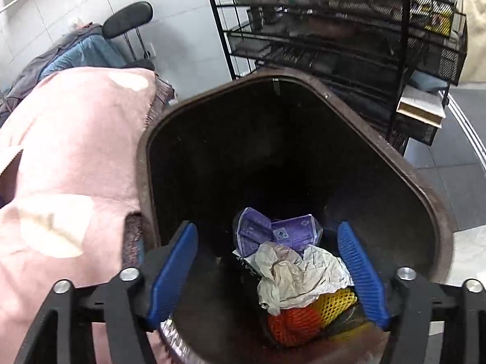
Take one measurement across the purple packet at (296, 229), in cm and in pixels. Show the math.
Real span ≈ 5.9 cm
Opposite edges: (294, 217), (301, 251)
Span in pixels = √((301 − 294)² + (251 − 217)²) = 35 px
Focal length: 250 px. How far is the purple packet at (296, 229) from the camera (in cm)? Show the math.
Depth = focal length × real span / span in pixels = 250 × 5.9 / 35 = 42.1 cm
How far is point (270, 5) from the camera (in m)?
0.458
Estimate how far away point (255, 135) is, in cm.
34.8
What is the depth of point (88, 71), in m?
0.325
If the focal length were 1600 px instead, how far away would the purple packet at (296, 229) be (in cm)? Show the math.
Depth = focal length × real span / span in pixels = 1600 × 5.9 / 35 = 269.7 cm
